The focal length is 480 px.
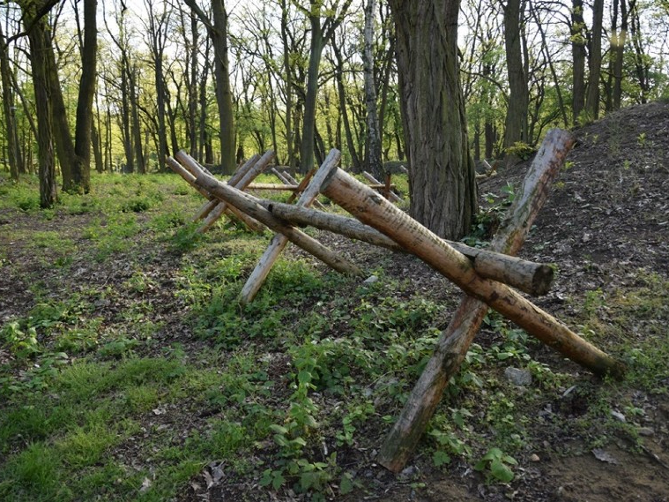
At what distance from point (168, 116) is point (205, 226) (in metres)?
26.2

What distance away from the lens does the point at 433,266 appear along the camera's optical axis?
9.20 ft

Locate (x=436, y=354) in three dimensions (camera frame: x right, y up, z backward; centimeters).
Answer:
(68, -69, -322)

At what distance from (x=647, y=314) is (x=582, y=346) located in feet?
3.73

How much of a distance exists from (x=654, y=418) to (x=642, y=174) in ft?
14.8

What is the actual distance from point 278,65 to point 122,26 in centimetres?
990

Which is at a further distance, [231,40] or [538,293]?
[231,40]

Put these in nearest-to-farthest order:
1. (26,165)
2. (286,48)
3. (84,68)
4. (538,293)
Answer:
(538,293) < (84,68) < (286,48) < (26,165)

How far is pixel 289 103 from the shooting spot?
25.2 meters

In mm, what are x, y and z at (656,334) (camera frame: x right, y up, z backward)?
(2522, -657, -3839)

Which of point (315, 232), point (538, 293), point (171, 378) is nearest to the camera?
point (538, 293)

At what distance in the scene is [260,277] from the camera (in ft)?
18.7

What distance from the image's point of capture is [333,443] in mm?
3212

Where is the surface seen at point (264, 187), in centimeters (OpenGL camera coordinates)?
(-135, 123, -928)

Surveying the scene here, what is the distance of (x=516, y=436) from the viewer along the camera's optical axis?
313 cm

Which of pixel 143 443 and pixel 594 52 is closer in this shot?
pixel 143 443

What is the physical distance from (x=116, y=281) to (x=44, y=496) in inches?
153

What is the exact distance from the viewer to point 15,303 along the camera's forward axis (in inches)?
235

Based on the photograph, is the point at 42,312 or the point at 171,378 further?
the point at 42,312

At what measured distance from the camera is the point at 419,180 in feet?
19.6

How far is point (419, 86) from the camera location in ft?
19.0

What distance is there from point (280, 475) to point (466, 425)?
127cm

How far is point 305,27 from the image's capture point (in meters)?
25.0
